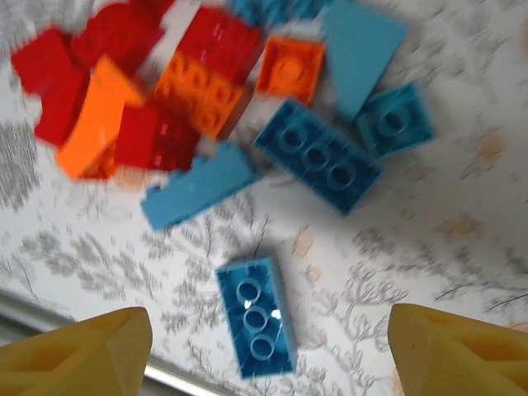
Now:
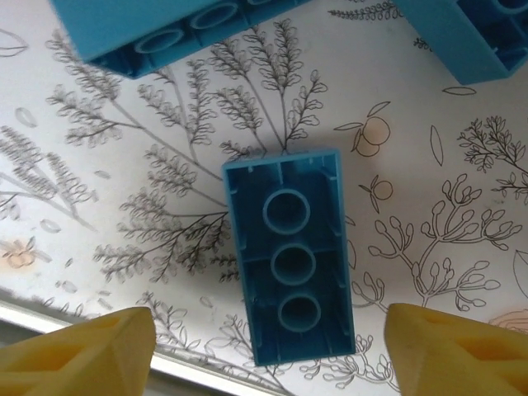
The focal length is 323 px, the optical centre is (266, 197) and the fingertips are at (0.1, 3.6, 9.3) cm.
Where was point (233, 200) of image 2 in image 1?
[222, 288]
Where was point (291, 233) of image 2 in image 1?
[251, 303]
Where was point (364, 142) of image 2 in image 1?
[298, 249]
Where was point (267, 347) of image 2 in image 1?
[249, 369]
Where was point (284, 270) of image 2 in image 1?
[251, 324]
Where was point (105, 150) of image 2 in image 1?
[165, 262]
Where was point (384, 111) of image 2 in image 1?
[306, 231]
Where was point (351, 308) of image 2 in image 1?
[295, 346]
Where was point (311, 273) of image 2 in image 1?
[264, 325]
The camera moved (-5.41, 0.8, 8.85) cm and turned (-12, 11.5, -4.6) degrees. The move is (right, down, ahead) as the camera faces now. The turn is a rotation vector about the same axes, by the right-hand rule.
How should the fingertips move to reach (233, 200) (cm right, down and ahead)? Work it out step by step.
Match in image 1: (222, 288)
Lens distortion: small
With the camera's turn undone = (222, 288) rotated by (12, -11.5, 4.6) degrees = (151, 214)
Parallax in x = 151 - 233 = -82 px
Pixels from centre = 151 - 266 = -115 px
Depth = (focal length * move right - pixels from centre * move ahead) / parallax = (323 * (-5.41) - (-115) * 8.85) / (-82) = (-1747.43 - (-1017.75)) / (-82) = -729.68 / (-82) = 8.9 cm
Right of the camera = (x - centre x) * depth / focal length = (233 - 266) * 8.9 / 323 = -0.9 cm
Down from the camera = (y - centre y) * depth / focal length = (200 - 197) * 8.9 / 323 = 0.1 cm
From the fingertips = (right, down, depth) - fingertips = (-0.9, 0.1, 8.9) - (0.1, 3.6, 9.3) = (-1.0, -3.5, -0.4) cm
If I closed now, would that point be between the fingertips? no
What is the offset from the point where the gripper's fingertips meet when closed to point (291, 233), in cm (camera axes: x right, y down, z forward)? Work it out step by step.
Match in image 1: (251, 303)
Lens distortion: small
With the camera's turn undone = (251, 303) rotated by (12, -11.5, 4.6) degrees = (181, 230)
Parallax in x = 181 - 291 = -110 px
Pixels from centre = 181 - 266 = -85 px
Depth = (focal length * move right - pixels from centre * move ahead) / parallax = (323 * (-5.41) - (-85) * 8.85) / (-110) = (-1747.43 - (-752.25)) / (-110) = -995.18 / (-110) = 9.0 cm
Right of the camera = (x - centre x) * depth / focal length = (291 - 266) * 9.0 / 323 = 0.7 cm
Down from the camera = (y - centre y) * depth / focal length = (233 - 197) * 9.0 / 323 = 1.0 cm
From the fingertips = (right, down, depth) - fingertips = (0.7, 1.0, 9.0) - (0.1, 3.6, 9.3) = (0.6, -2.6, -0.3) cm
If I closed now, would that point be between the fingertips? no
